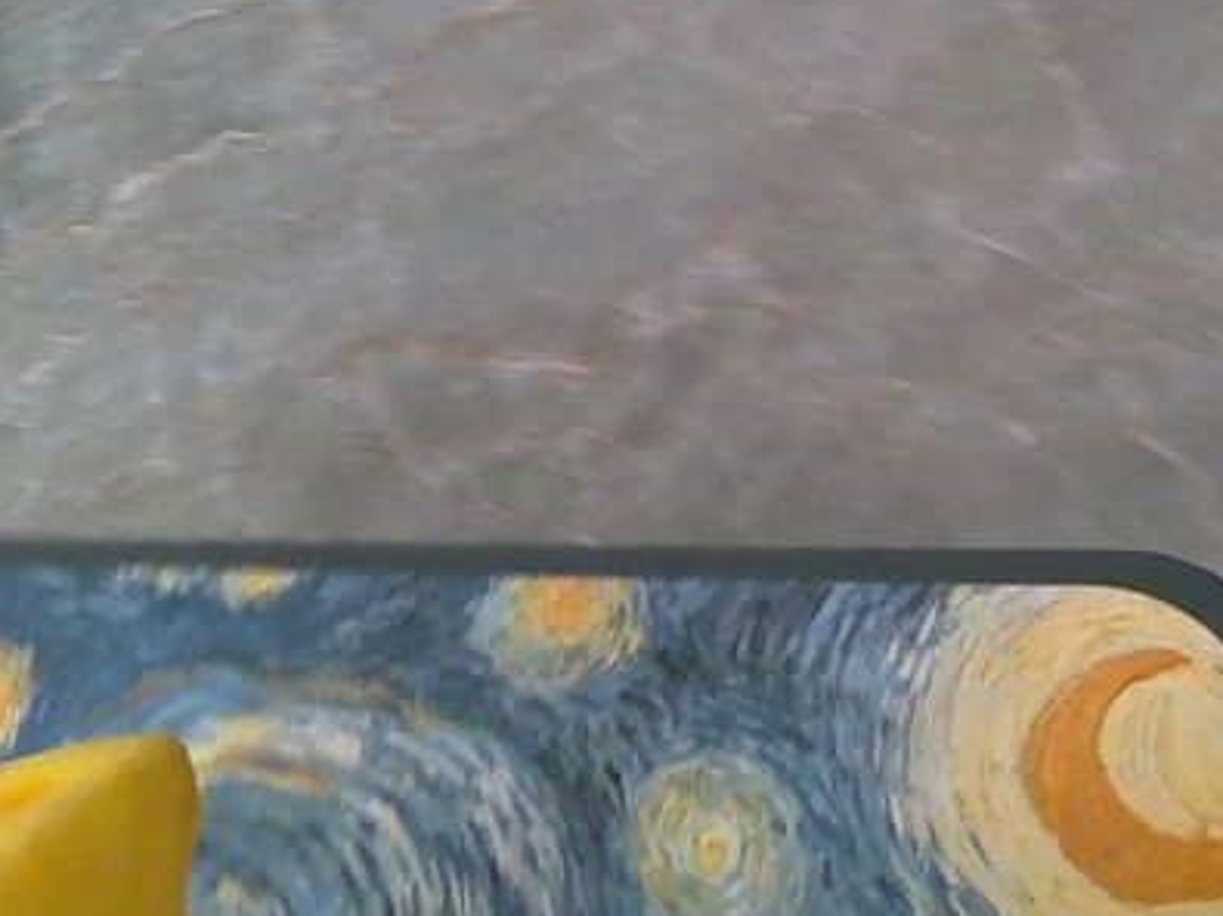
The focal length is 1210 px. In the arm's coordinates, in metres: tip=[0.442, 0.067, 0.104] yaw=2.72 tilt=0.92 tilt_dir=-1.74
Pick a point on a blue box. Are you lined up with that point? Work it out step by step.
Blue box: at (676, 818)
Going straight down, the gripper lands at: (817, 810)
Error right in the image ~ -0.014 m
Error up in the image ~ -0.001 m
Image right, in the arm's axes = (cos(yaw), sin(yaw)) = (cos(2.72), sin(2.72)) = (-0.912, 0.409)
Image up, in the arm's axes = (-sin(yaw), cos(yaw)) = (-0.409, -0.912)
Move = error right * image right + error up * image up = -0.014 * (-0.912, 0.409) + (-0.001) * (-0.409, -0.912) = (0.013, -0.005) m
Goal = tip + move = (0.442, 0.067) + (0.013, -0.005) = (0.455, 0.062) m
Distance to move = sqrt(0.013**2 + (-0.005)**2) = 0.014 m
Lined up (within 0.02 m)? 0.014 < 0.02, so yes
